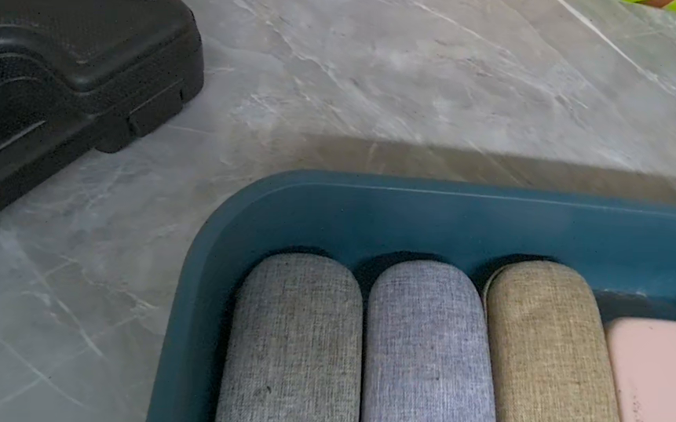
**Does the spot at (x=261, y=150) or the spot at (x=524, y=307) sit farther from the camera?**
the spot at (x=261, y=150)

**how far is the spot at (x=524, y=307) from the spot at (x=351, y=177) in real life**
10.9 centimetres

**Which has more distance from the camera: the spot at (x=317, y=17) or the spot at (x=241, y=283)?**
the spot at (x=317, y=17)

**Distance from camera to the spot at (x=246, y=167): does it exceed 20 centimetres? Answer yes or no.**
yes

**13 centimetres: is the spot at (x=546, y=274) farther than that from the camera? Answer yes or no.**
yes

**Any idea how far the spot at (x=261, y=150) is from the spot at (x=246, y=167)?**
1.4 centimetres

